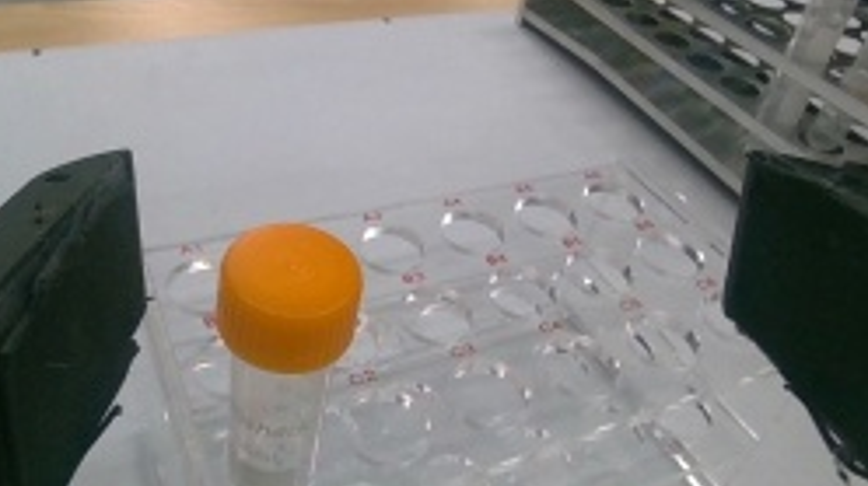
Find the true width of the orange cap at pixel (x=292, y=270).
Edge to edge, the orange cap at pixel (x=292, y=270) spans 0.8 inches.
